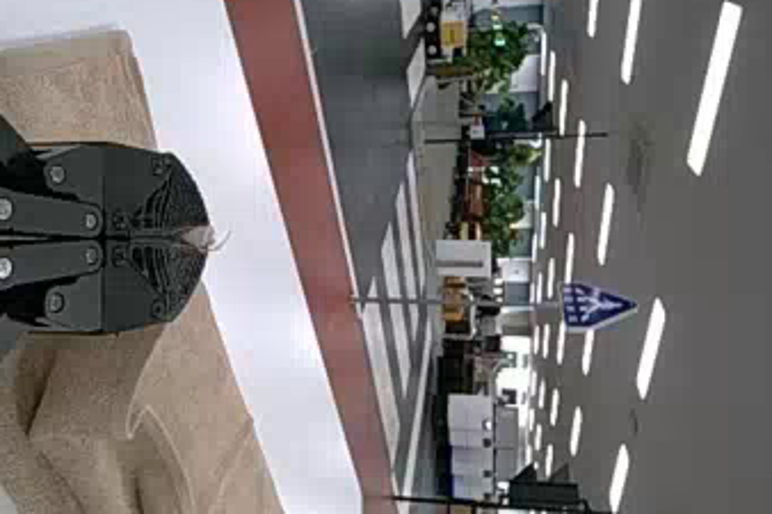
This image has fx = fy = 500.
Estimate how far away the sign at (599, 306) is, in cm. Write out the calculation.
Physical span: about 47.3 cm
Edge pixels: (563, 306), (636, 306)
Span in the image = 636 - 563 = 73 px
Depth = focal length * physical span / span in the image = 500 * 47.3 / 73 = 324.0 cm
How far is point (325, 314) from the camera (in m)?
3.43
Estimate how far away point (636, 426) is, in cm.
579.6
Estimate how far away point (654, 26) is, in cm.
498.2
